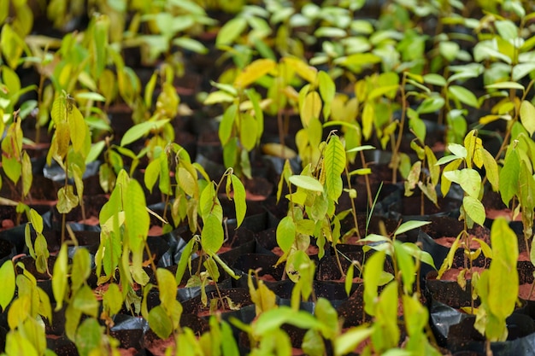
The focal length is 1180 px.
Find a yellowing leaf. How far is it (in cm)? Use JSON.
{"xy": [136, 216], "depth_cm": 105.8}
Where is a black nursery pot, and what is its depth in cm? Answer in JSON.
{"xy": [449, 232], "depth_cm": 135.0}
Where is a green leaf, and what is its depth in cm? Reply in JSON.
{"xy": [502, 278], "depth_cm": 105.2}
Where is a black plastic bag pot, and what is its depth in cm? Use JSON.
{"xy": [226, 313], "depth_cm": 117.3}
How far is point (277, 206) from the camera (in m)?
1.420
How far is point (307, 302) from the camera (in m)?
1.189
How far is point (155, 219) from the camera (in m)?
1.400
